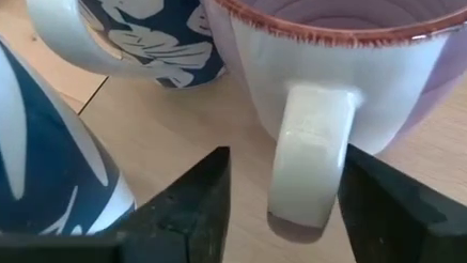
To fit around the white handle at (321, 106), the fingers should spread 1.5 centimetres.
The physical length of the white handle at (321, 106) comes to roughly 3.8 centimetres.
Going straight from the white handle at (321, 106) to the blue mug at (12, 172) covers 7.3 centimetres.
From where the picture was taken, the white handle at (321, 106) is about 8.1 centimetres away.
